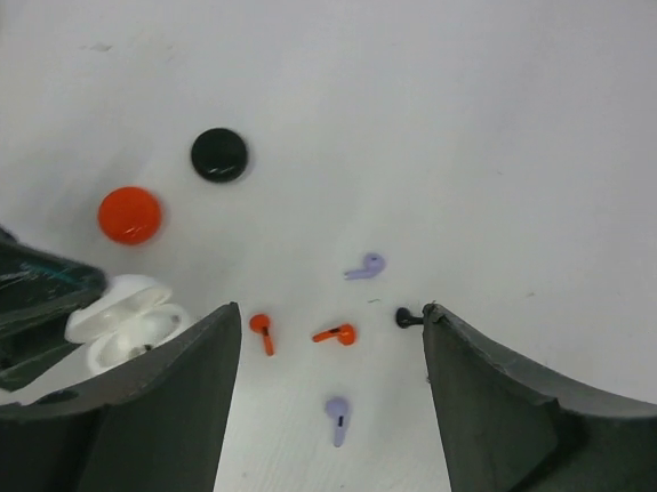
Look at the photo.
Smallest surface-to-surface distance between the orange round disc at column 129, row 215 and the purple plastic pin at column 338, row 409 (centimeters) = 19.0 cm
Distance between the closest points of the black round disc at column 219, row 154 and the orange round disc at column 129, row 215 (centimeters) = 3.9 cm
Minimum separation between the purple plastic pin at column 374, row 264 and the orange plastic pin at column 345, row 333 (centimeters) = 3.7 cm
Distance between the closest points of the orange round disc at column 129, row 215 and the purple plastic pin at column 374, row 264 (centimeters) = 15.5 cm
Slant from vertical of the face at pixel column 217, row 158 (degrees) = 88°
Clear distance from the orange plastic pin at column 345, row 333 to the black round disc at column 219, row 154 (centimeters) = 14.5 cm
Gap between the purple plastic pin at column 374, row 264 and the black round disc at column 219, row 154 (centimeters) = 12.0 cm
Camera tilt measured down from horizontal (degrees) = 72°
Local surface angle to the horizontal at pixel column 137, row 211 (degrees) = 6°
